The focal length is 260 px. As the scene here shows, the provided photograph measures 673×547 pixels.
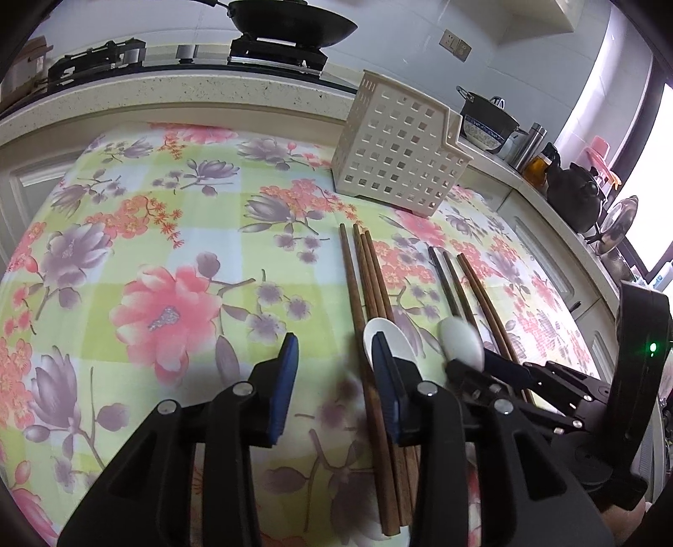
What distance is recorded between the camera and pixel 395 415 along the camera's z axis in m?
0.068

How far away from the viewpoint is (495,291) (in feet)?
0.928

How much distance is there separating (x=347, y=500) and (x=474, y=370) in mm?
119

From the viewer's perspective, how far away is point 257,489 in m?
0.093

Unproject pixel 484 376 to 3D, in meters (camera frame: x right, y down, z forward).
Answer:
(0.100, 0.067, 0.144)

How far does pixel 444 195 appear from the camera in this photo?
1.000 feet

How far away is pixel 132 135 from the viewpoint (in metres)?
0.249

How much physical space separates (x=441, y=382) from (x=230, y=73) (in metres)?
0.440

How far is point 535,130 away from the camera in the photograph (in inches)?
25.20

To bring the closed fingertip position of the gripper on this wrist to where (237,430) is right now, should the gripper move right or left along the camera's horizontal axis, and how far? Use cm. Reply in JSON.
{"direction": "left", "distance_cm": 2.4}

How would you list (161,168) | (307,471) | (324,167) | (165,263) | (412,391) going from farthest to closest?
(324,167) → (161,168) → (165,263) → (307,471) → (412,391)

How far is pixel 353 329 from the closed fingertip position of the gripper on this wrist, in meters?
0.050

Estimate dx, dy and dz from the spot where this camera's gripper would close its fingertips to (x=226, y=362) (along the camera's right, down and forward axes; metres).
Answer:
(-0.062, 0.014, 0.003)

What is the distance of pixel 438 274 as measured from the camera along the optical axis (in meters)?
0.258

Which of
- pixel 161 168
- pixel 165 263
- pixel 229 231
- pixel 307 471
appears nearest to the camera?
pixel 307 471

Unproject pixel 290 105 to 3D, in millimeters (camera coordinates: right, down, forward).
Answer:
(-63, -238, 301)

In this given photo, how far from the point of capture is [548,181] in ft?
1.943

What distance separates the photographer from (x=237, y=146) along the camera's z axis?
0.304m

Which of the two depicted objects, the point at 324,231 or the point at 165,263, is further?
the point at 324,231

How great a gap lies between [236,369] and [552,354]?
37.4 centimetres

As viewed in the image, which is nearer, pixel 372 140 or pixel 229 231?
pixel 229 231

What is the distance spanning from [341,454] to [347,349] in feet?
0.226

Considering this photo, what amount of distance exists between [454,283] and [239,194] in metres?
0.240

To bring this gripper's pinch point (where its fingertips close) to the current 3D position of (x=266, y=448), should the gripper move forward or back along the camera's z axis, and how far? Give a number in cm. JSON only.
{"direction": "back", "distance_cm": 2.1}

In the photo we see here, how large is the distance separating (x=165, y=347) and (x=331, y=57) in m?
0.999

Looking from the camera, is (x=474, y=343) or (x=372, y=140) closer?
(x=474, y=343)

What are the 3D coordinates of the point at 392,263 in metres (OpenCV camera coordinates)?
(0.055, -0.013, 0.243)
